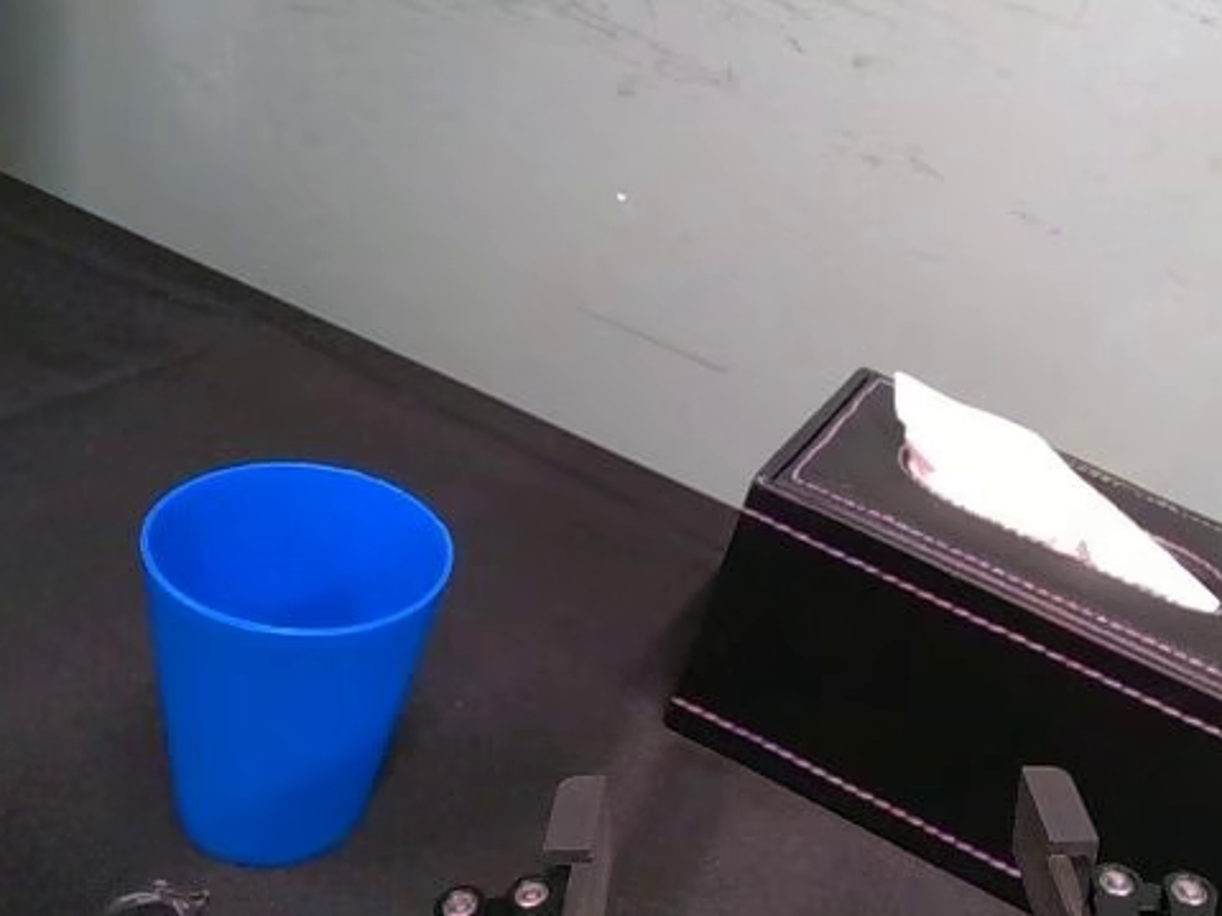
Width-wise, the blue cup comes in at 55 mm.
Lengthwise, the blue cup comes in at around 95 mm.
